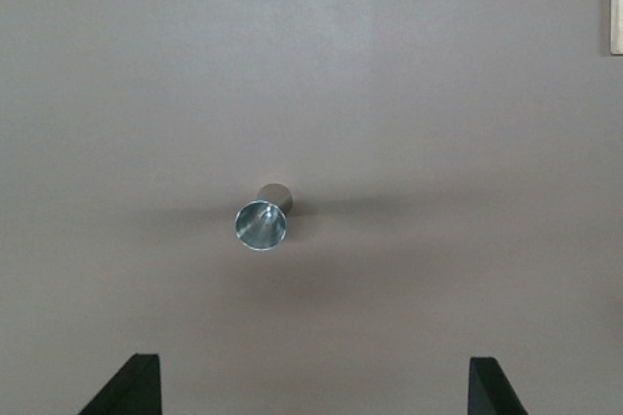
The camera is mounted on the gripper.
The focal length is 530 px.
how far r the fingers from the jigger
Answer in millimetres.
roughly 338 millimetres
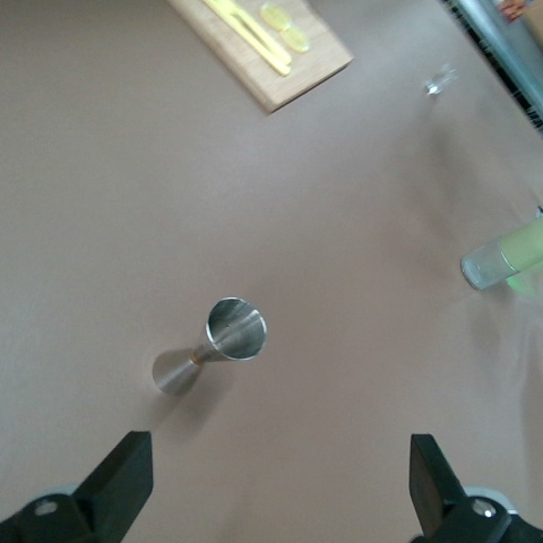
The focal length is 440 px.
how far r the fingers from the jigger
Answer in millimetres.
roughly 167 millimetres
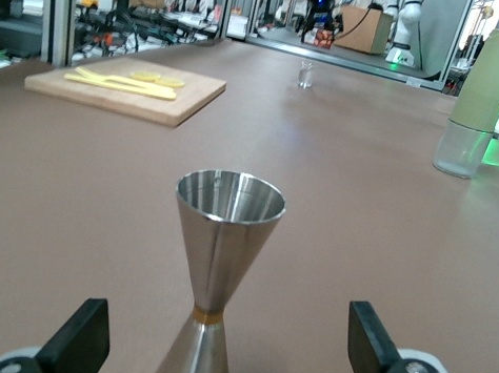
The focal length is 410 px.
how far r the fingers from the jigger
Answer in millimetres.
roughly 43 millimetres
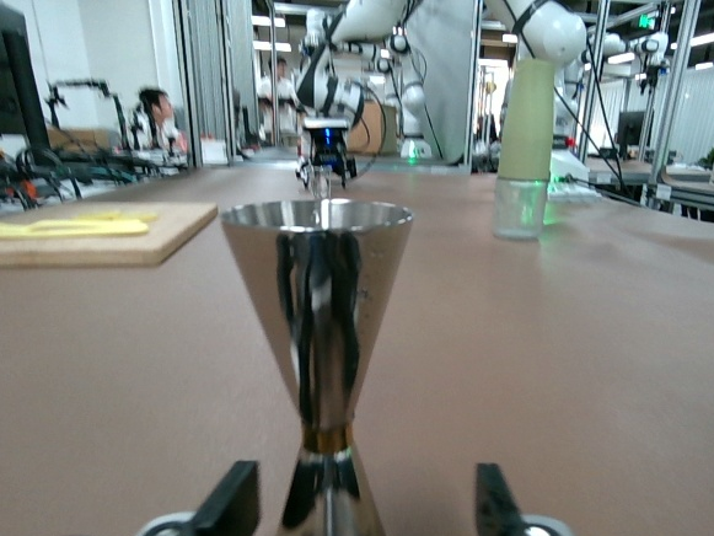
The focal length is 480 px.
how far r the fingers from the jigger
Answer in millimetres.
roughly 95 millimetres
